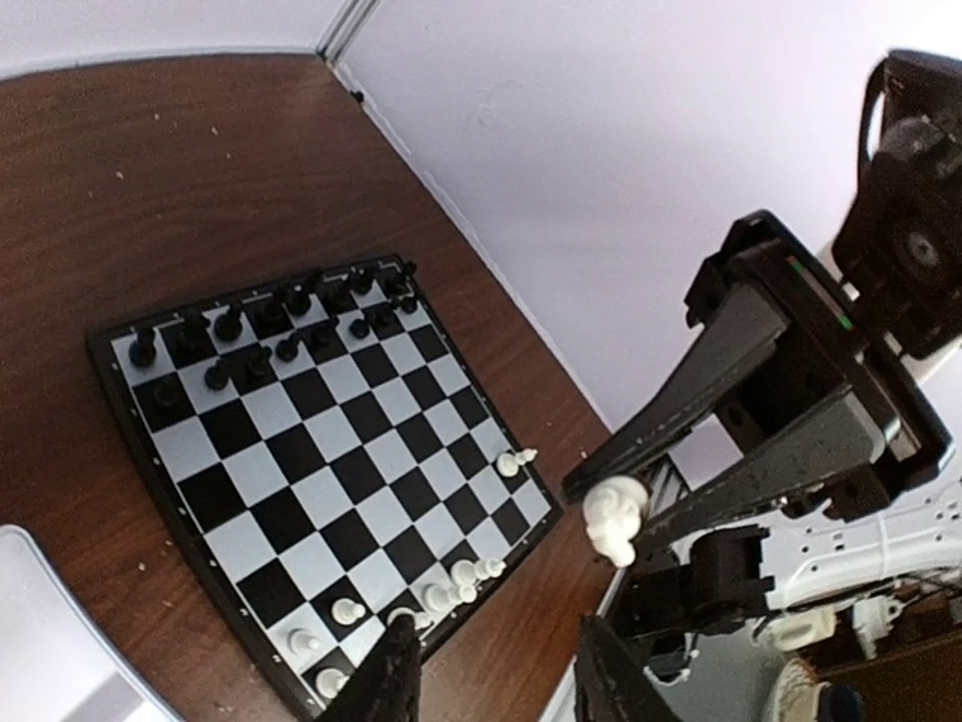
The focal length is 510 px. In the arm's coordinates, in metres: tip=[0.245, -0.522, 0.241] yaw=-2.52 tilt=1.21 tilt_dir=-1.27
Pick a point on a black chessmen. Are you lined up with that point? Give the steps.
Black chessmen: at (142, 352)
Spot straight below the gripper: (241, 659)
Gap right in the picture ≈ -0.110 m
Gap up in the picture ≈ 0.149 m
Picture right, in the arm's axes = (cos(yaw), sin(yaw)) = (cos(-2.52), sin(-2.52)) = (-0.813, -0.582)
Picture up, in the arm's axes = (-sin(yaw), cos(yaw)) = (0.582, -0.813)
Move = gap right * picture right + gap up * picture up = -0.110 * (-0.813, -0.582) + 0.149 * (0.582, -0.813) = (0.176, -0.057) m
Goal = tip + move = (0.245, -0.522) + (0.176, -0.057) = (0.421, -0.579) m
Distance to move = sqrt(0.176^2 + (-0.057)^2) = 0.185 m
Lined up (within 0.02 m)? 0.185 >= 0.02, so no
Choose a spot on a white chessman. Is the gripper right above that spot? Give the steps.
White chessman: at (617, 503)
Spot straight below the gripper: (241, 659)
Gap right in the picture ≈ 0.029 m
Gap up in the picture ≈ 0.034 m
Picture right, in the arm's axes = (cos(yaw), sin(yaw)) = (cos(-2.52), sin(-2.52)) = (-0.813, -0.582)
Picture up, in the arm's axes = (-sin(yaw), cos(yaw)) = (0.582, -0.813)
Move = gap right * picture right + gap up * picture up = 0.029 * (-0.813, -0.582) + 0.034 * (0.582, -0.813) = (-0.004, -0.045) m
Goal = tip + move = (0.245, -0.522) + (-0.004, -0.045) = (0.241, -0.567) m
Distance to move = sqrt((-0.004)^2 + (-0.045)^2) = 0.045 m
Lined up (within 0.02 m)? 0.045 >= 0.02, so no
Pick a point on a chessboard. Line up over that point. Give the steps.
Chessboard: at (311, 432)
Spot straight below the gripper: (241, 659)
Gap right in the picture ≈ 0.011 m
Gap up in the picture ≈ 0.149 m
Picture right, in the arm's axes = (cos(yaw), sin(yaw)) = (cos(-2.52), sin(-2.52)) = (-0.813, -0.582)
Picture up, in the arm's axes = (-sin(yaw), cos(yaw)) = (0.582, -0.813)
Move = gap right * picture right + gap up * picture up = 0.011 * (-0.813, -0.582) + 0.149 * (0.582, -0.813) = (0.078, -0.128) m
Goal = tip + move = (0.245, -0.522) + (0.078, -0.128) = (0.323, -0.650) m
Distance to move = sqrt(0.078^2 + (-0.128)^2) = 0.150 m
Already lined up (within 0.02 m)? 0.150 >= 0.02, so no
